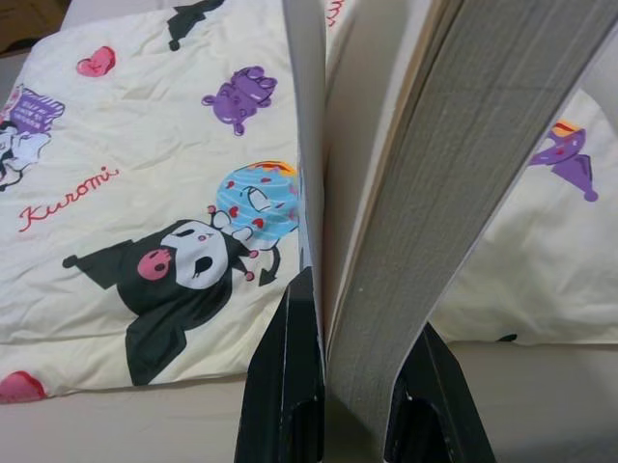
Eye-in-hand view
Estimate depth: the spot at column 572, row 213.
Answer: around 394mm
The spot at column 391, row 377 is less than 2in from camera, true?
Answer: no
